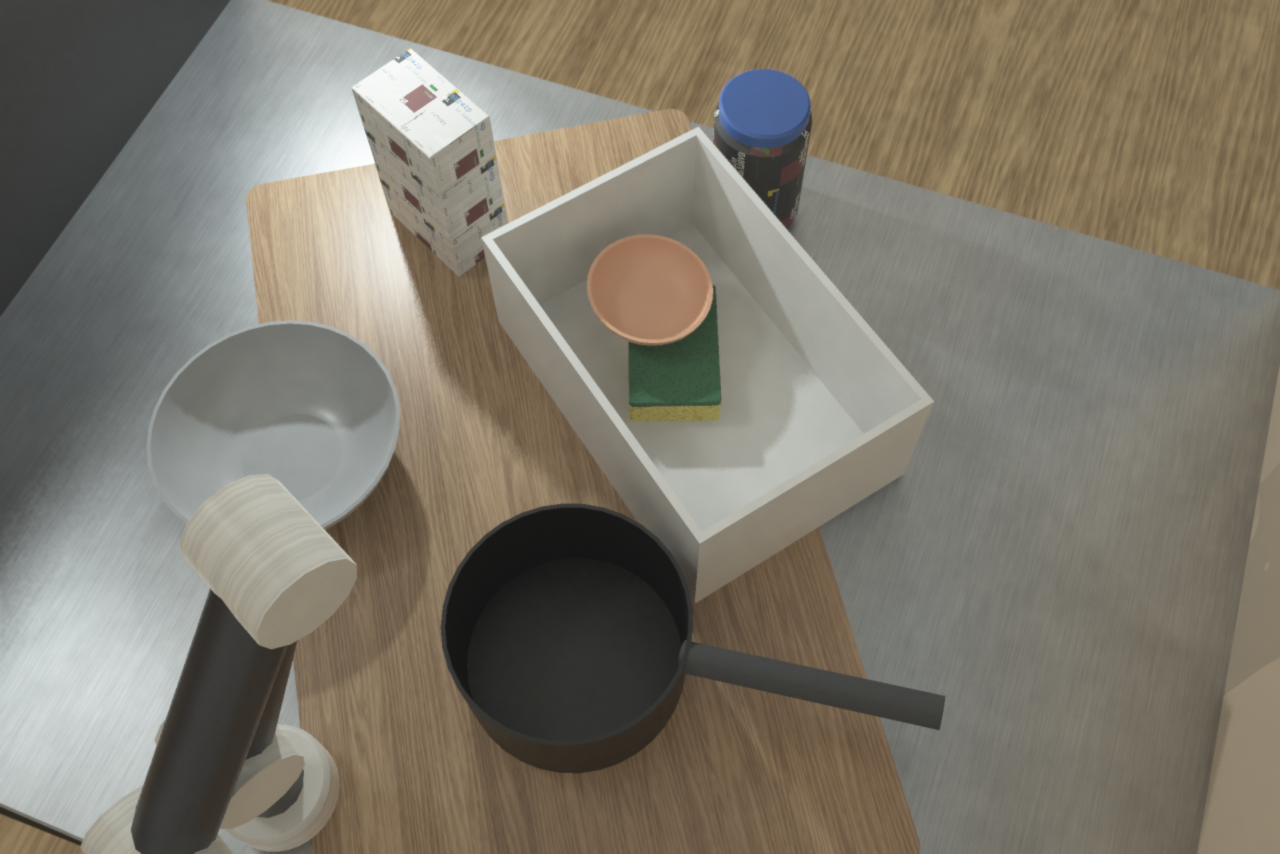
- I'd like the distance from the camera to the box at column 433, row 158.
- Approximately 94.4 centimetres.
- What's the camera depth reading for the bowl at column 649, row 289?
- Approximately 102.3 centimetres.
- Along the viewing direction, how far away is pixel column 756, row 106?
- Approximately 99.0 centimetres.
- How far is the pot at column 604, row 643 to pixel column 251, row 396?
- Approximately 35.6 centimetres.
- From the camera, how far is the jar at column 766, row 136?
- Approximately 97.7 centimetres.
- Compute the depth of the pot at column 604, row 643 in camera coordinates.
- Approximately 92.4 centimetres.
